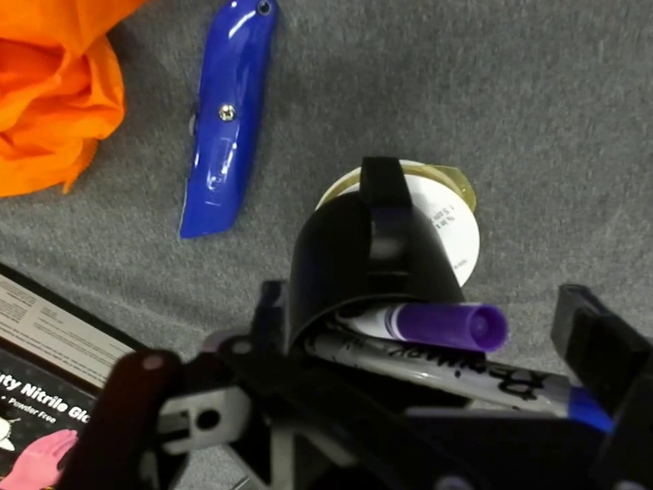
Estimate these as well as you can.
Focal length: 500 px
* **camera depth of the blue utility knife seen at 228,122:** 26.3 centimetres.
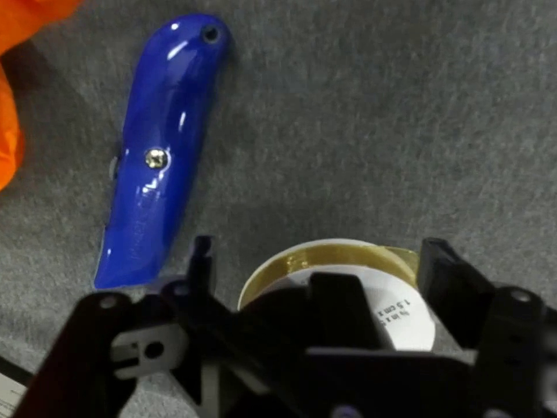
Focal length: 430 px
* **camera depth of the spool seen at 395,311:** 19.0 centimetres.
